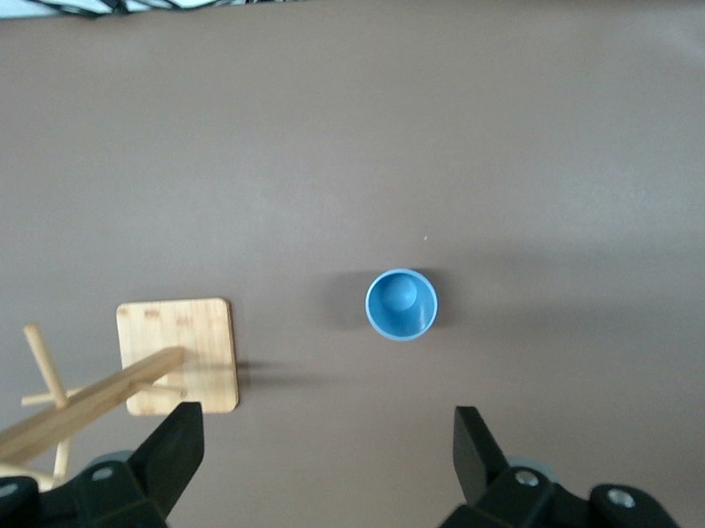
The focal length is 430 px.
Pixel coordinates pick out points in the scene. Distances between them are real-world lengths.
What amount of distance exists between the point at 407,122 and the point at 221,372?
0.42 meters

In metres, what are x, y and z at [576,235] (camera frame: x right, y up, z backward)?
(0.289, 0.043, -0.556)

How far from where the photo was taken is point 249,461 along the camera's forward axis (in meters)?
0.61

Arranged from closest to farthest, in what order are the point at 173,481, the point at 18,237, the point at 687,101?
the point at 173,481 → the point at 687,101 → the point at 18,237

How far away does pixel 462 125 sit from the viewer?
1.822ft

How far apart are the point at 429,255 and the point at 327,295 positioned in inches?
5.77

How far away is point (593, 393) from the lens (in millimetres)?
569

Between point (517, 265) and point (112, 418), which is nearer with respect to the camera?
point (517, 265)

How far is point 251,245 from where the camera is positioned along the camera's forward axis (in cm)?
58.5

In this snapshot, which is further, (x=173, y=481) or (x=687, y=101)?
(x=687, y=101)

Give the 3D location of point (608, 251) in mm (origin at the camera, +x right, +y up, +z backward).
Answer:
(331, 23, -555)

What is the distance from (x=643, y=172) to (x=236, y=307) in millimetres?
568

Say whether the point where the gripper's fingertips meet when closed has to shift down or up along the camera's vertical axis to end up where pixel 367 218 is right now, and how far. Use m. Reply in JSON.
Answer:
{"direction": "up", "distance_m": 0.130}

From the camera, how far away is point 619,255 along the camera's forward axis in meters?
0.55

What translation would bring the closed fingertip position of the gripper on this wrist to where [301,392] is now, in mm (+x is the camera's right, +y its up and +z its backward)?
(-66, -110, -431)

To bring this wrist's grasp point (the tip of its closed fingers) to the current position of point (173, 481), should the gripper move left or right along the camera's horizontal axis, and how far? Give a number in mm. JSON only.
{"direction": "left", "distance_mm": 45}

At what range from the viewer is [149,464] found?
0.11 m

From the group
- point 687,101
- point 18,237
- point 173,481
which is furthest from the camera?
point 18,237

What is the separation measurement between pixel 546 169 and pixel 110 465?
0.57 m

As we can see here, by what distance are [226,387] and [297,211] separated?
0.26 m

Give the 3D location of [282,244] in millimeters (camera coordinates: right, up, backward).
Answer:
(-100, 33, -582)

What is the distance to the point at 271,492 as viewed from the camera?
1.998ft

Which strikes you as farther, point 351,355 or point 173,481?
point 351,355

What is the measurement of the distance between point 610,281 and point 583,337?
0.08m

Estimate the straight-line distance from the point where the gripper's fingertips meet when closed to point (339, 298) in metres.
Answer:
0.42

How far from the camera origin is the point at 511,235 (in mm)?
561

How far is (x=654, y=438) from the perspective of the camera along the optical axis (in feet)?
1.86
